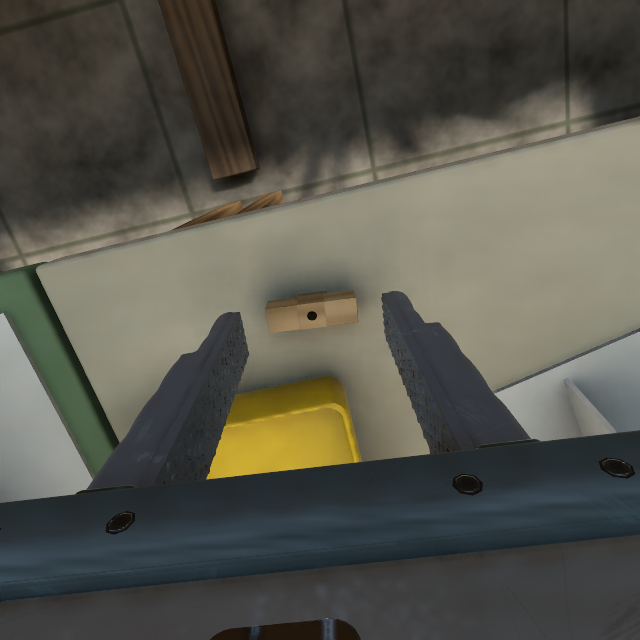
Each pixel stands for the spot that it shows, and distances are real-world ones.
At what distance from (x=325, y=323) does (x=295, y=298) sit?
0.073ft

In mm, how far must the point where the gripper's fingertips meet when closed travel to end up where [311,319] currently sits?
14

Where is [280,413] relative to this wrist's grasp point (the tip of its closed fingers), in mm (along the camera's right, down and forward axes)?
(-18, 48, 15)

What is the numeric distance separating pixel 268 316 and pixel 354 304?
4.6cm

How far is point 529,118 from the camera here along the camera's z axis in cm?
95.0

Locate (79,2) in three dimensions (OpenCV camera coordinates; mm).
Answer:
(-497, -656, 863)

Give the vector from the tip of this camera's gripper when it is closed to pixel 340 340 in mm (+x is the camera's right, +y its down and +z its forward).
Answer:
(15, 10, 38)

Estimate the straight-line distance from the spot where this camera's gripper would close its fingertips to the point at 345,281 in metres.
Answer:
0.04

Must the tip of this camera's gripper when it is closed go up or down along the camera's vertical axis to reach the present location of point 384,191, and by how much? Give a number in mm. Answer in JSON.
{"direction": "up", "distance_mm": 69}

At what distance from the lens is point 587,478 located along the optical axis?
6.7 centimetres

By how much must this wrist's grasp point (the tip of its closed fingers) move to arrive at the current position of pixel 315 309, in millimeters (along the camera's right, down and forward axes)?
(1, -8, 10)

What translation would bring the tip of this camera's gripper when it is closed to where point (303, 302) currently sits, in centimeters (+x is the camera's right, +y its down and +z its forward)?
(-0.6, -1.1, 1.2)

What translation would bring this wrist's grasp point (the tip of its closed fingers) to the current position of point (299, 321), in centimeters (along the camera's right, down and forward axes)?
(-0.8, -0.1, 1.3)

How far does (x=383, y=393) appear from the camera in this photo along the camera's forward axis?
0.850 feet

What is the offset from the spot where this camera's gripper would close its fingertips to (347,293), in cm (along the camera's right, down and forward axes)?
(1.8, -1.6, 1.6)

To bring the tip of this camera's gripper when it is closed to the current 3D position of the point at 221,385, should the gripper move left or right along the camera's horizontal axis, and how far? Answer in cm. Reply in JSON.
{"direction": "left", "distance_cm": 3.4}

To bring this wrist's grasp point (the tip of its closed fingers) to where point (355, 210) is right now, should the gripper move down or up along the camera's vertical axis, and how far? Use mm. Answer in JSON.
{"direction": "up", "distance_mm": 60}

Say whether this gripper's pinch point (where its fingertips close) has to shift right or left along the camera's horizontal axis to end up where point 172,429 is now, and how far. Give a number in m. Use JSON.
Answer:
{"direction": "left", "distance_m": 0.038}

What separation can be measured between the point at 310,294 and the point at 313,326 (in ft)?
0.07

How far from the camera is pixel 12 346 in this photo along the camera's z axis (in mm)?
242
